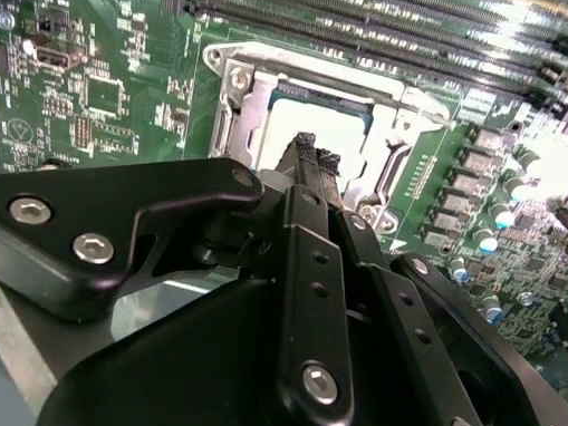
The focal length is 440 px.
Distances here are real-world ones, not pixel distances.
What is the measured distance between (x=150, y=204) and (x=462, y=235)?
16.8 cm

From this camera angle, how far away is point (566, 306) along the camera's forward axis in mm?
225

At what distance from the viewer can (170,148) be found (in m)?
0.200

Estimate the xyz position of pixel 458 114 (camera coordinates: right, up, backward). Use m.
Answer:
(0.071, 0.040, -0.180)

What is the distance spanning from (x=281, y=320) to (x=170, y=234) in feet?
0.121

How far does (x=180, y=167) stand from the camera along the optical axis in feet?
0.336

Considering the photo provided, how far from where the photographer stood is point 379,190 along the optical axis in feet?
0.646

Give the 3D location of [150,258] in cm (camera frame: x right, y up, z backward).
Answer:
(-2.9, -1.0, -9.4)

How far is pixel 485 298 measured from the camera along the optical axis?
23.1 cm

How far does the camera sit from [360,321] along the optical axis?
0.093 meters

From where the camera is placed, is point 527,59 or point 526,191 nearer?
point 527,59

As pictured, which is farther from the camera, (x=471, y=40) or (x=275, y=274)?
(x=471, y=40)

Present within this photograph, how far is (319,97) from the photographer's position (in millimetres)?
178

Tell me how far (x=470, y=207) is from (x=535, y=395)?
0.126 m

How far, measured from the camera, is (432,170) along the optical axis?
0.640 ft

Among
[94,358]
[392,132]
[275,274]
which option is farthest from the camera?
[392,132]

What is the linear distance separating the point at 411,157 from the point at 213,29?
0.098 meters

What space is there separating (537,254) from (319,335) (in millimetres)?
184

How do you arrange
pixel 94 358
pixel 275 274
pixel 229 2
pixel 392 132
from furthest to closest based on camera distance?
pixel 392 132, pixel 229 2, pixel 275 274, pixel 94 358

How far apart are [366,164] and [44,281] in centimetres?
14.6

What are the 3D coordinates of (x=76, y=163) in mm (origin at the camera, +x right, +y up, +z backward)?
(-100, 24, -209)

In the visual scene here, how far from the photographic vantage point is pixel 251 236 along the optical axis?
0.112 m
